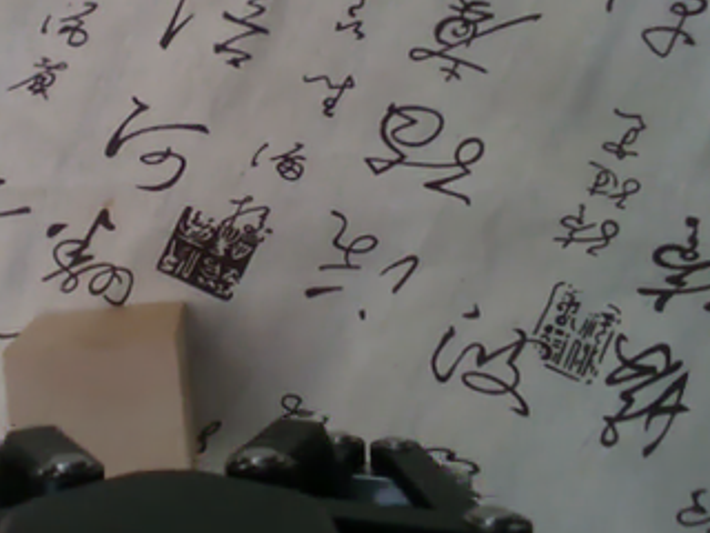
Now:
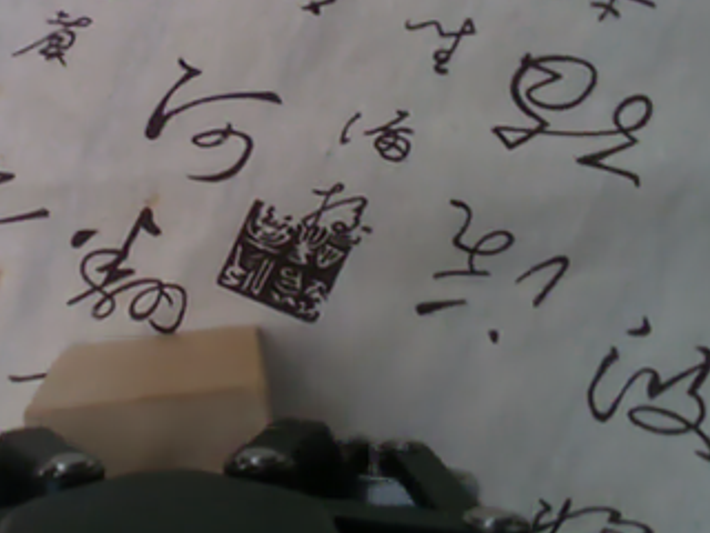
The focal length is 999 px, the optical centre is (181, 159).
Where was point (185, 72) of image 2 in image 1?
[137, 107]
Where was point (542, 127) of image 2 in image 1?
[401, 159]
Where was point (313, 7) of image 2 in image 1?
[235, 62]
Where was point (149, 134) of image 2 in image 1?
[108, 153]
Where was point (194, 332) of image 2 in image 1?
[137, 305]
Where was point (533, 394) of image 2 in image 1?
[390, 359]
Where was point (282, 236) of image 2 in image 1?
[206, 234]
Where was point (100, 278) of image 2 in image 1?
[68, 261]
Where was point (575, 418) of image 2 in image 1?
[422, 379]
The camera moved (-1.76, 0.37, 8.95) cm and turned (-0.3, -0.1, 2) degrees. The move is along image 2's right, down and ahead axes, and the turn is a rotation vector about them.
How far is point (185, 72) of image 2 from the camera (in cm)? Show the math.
Same point in image 1: (137, 107)
Lens distortion: small
With the camera's turn undone = (137, 107) rotated by (0.3, 0.1, -2) degrees = (137, 103)
Shift in x = 137 − 185 = -48 px
Pixels from centre = 137 − 181 = -44 px
Depth = (focal length × move right − pixels from centre × move ahead) ÷ shift = (999 × (-1.76) − (-44) × 8.95) ÷ (-48) = (-1758.24 − (-393.8)) ÷ (-48) = -1364.44 ÷ (-48) = 28.4 cm
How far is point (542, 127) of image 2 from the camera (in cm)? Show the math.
Same point in image 1: (401, 159)
Lens distortion: small
With the camera's turn undone = (401, 159) rotated by (0.3, 0.1, -2) degrees = (403, 146)
Shift in x = 403 − 542 = -139 px
Pixels from centre = 403 − 181 = 222 px
Depth = (focal length × move right − pixels from centre × move ahead) ÷ shift = (999 × (-1.76) − 222 × 8.95) ÷ (-139) = (-1758.24 − 1986.9) ÷ (-139) = -3745.14 ÷ (-139) = 26.9 cm
